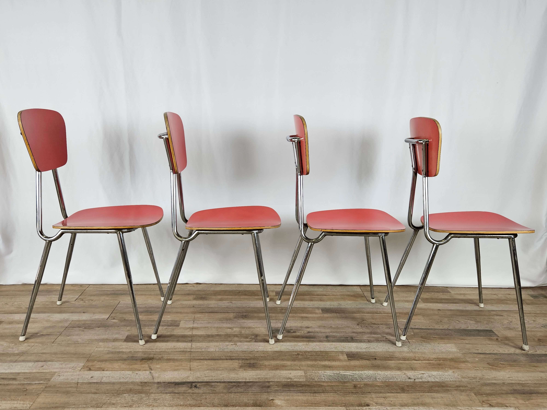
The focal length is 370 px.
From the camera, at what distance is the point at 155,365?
1452 mm

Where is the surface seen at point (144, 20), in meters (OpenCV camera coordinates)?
(-0.70, -1.00, 2.03)

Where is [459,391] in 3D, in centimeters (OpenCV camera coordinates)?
(65, 66, 132)

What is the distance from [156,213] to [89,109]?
32.6 inches

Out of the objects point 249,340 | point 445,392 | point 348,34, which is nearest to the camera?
point 445,392

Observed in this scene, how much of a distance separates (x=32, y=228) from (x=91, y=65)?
1024mm

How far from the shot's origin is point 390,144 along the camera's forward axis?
2.16m

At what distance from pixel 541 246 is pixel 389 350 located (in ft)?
4.51

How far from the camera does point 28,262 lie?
88.3 inches

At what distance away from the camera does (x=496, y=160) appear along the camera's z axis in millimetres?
2172

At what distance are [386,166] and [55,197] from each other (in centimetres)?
195

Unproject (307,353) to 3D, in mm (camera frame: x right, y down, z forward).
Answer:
(139, 609, 1536)

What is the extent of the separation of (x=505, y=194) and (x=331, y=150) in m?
1.07

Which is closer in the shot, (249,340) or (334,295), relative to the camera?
(249,340)

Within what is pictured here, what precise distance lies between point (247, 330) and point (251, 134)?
3.53 ft

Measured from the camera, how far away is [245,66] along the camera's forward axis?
2.08 metres

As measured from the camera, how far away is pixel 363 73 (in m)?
2.09

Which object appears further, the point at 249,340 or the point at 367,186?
the point at 367,186

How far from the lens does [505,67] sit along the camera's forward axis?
2066 mm

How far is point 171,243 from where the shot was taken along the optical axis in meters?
2.27

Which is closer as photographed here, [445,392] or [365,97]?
[445,392]

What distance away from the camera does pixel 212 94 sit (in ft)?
6.92

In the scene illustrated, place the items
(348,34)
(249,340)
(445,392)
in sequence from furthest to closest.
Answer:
(348,34)
(249,340)
(445,392)
